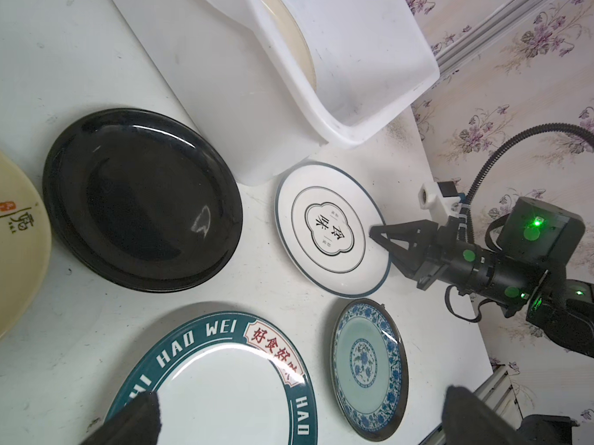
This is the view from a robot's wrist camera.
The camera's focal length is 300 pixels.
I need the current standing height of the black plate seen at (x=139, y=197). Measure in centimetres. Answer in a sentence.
The black plate seen at (x=139, y=197) rises 2.0 centimeters from the table.

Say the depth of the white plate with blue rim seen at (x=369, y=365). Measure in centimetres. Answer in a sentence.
The camera depth at the white plate with blue rim seen at (x=369, y=365) is 37.8 centimeters.

